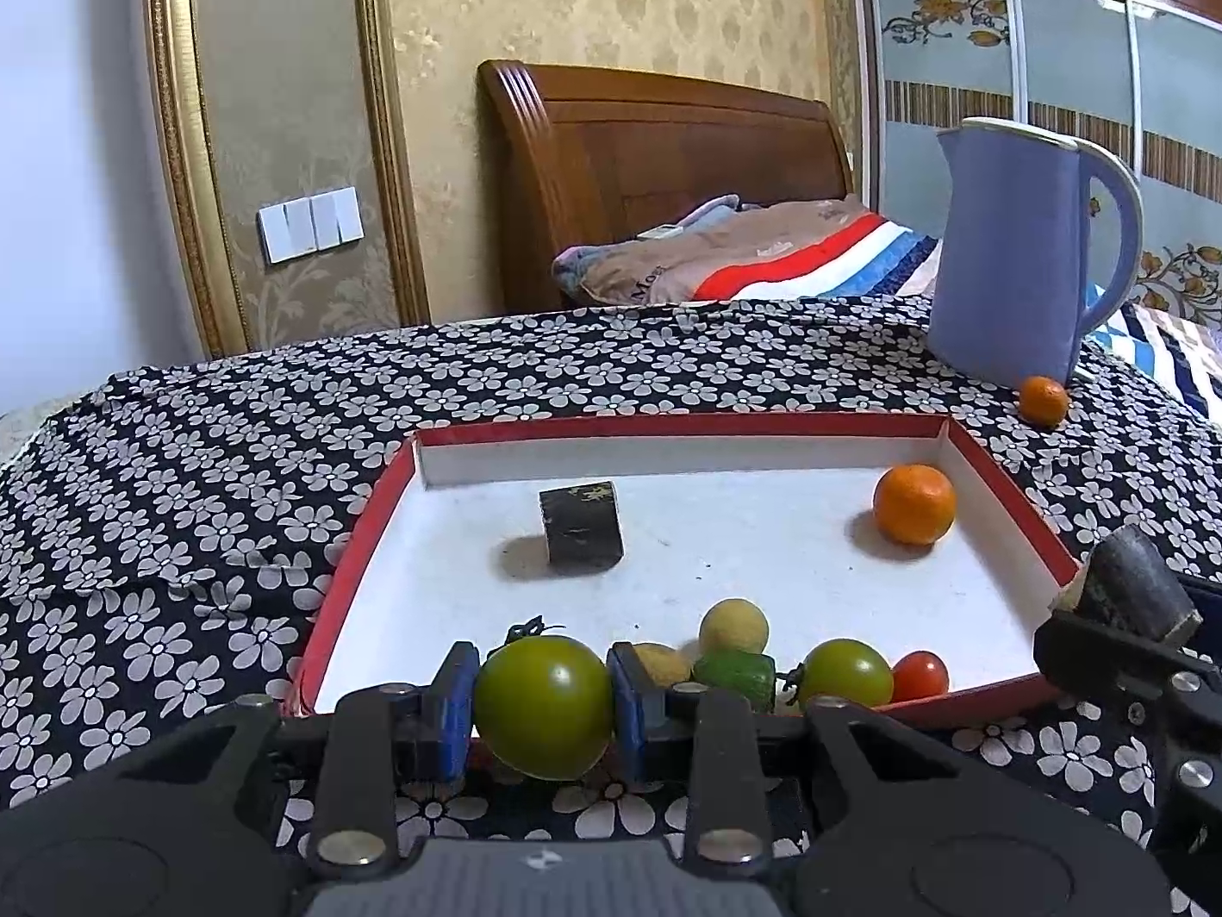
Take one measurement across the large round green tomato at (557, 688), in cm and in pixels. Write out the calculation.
True span ≈ 3.2 cm
Opposite edges: (501, 764), (589, 647)
Span in the image = √((589 − 501)² + (764 − 647)²) = 146 px
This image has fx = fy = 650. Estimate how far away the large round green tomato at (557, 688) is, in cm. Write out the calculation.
Distance from the camera = focal length × true span ÷ span in the image = 650 × 3.2 ÷ 146 = 14.2 cm
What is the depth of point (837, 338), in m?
0.544
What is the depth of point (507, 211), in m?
1.204
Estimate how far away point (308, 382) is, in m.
0.532
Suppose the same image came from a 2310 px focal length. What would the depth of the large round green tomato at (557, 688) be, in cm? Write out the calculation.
Distance from the camera = focal length × true span ÷ span in the image = 2310 × 3.2 ÷ 146 = 50.6 cm
